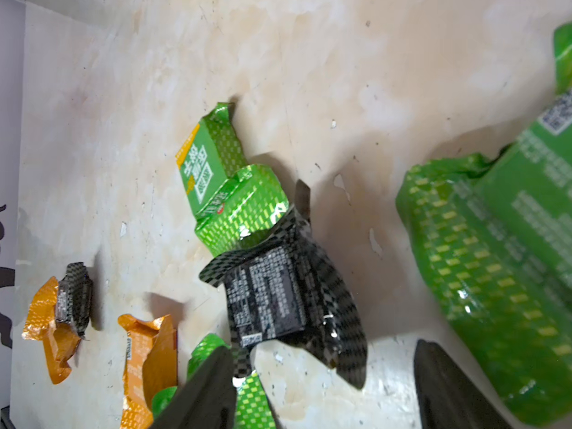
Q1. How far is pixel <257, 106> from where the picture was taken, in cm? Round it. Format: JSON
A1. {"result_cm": 17}

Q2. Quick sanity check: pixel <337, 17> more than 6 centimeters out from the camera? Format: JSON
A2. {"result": true}

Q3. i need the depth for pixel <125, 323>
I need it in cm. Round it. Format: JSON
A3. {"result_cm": 24}

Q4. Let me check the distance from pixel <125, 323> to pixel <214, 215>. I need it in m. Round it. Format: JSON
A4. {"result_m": 0.12}

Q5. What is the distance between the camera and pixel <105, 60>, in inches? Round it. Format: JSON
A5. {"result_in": 13}

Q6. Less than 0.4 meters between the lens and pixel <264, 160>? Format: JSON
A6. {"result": true}

